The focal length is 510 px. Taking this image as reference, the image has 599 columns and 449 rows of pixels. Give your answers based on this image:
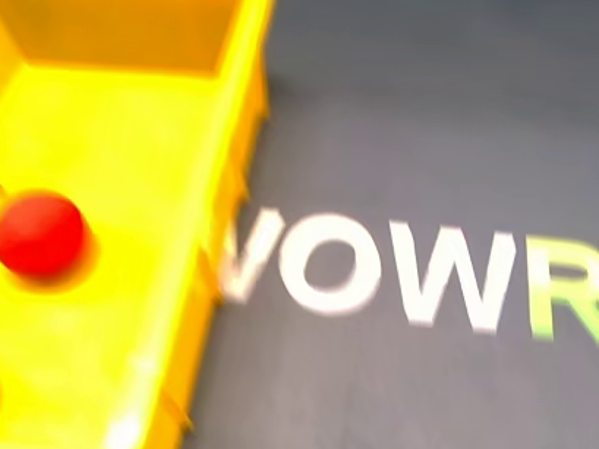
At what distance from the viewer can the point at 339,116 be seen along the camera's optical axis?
264 mm

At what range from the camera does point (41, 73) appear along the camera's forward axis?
0.273 m

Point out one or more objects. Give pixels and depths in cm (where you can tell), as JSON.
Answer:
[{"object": "bin", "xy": [226, 199]}, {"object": "letters", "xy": [541, 293], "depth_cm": 20.1}, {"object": "mat", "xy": [541, 98], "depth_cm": 26.0}, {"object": "red ball", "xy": [37, 233], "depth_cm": 20.0}]

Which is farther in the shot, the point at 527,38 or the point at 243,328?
the point at 527,38

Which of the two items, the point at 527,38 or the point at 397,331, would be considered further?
the point at 527,38

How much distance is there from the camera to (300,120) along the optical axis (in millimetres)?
264

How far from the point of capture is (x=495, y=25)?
293mm

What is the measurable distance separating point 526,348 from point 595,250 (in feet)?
0.187

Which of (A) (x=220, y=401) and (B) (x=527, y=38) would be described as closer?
(A) (x=220, y=401)

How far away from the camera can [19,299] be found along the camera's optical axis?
21.0 cm

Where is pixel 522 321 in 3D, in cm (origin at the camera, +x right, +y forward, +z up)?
(8.9, 19.5, -3.8)

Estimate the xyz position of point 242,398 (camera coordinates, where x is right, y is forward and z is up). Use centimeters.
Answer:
(-2.1, 18.9, -6.5)

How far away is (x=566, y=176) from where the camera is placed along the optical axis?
0.231m

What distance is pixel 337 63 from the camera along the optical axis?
28.6cm

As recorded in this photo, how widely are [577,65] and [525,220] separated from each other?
110mm

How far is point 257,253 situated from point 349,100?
10.1 cm

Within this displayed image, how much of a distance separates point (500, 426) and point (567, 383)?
1.24 inches

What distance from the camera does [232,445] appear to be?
17.9 cm
